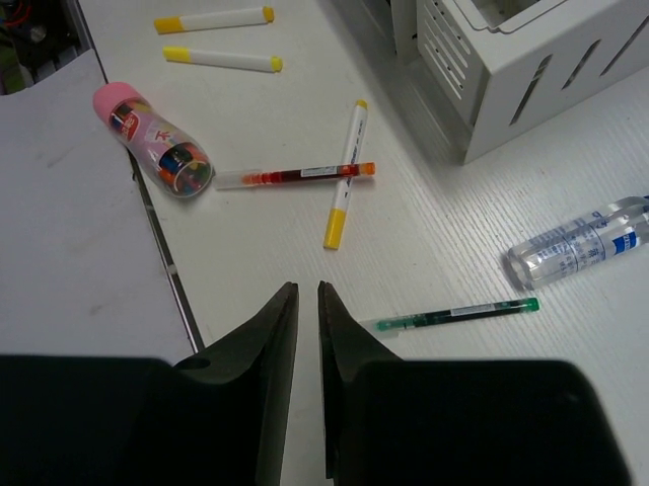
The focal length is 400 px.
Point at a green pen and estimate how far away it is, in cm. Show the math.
Position in the image: (505, 308)
Edges: (375, 326), (539, 303)
Size in the image = √((539 - 375)² + (326 - 303)²) = 166 px
True size ≈ 11.4 cm
Distance from the camera = focal length × true size / size in the image = 400 × 11.4 / 166 = 27.5 cm
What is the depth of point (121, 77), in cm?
39.4
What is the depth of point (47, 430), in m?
0.030
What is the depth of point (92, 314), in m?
0.360
